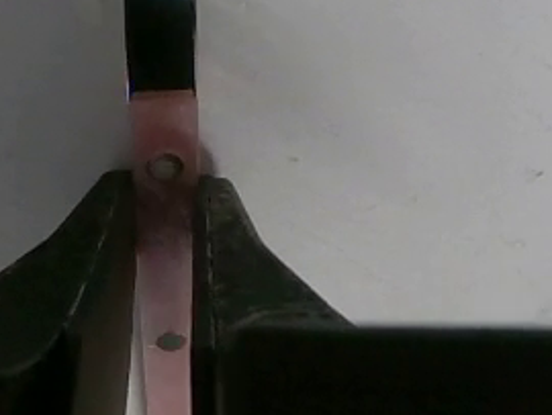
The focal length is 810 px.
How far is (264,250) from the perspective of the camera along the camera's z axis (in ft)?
0.349

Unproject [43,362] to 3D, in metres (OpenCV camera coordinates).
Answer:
(-0.019, 0.012, 0.064)

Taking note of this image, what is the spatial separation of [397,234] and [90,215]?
7.6cm

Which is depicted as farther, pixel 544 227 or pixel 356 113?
pixel 544 227

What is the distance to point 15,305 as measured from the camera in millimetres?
85

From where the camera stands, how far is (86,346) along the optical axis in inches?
3.25

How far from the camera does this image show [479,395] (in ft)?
0.114

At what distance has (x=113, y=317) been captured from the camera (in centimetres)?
10.8

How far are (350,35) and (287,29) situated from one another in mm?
12

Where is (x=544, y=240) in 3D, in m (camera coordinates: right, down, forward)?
(0.058, 0.007, 0.184)

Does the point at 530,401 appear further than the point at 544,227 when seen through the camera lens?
No

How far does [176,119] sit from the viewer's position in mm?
132

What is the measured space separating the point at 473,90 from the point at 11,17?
8.5 centimetres

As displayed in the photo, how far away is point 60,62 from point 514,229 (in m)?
0.105

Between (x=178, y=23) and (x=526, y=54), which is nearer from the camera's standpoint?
(x=178, y=23)

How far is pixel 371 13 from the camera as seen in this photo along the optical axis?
0.446 feet

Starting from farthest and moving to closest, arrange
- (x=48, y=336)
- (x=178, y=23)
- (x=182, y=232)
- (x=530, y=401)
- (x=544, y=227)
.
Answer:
(x=544, y=227), (x=182, y=232), (x=178, y=23), (x=48, y=336), (x=530, y=401)

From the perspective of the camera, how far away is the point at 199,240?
117 millimetres

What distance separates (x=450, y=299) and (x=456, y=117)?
52mm

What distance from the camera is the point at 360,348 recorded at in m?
0.035

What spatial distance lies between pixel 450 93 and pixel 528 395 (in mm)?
122

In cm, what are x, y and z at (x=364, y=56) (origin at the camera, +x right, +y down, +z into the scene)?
(1.6, -2.7, 14.1)

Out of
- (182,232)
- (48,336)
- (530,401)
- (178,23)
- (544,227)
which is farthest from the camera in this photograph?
(544,227)
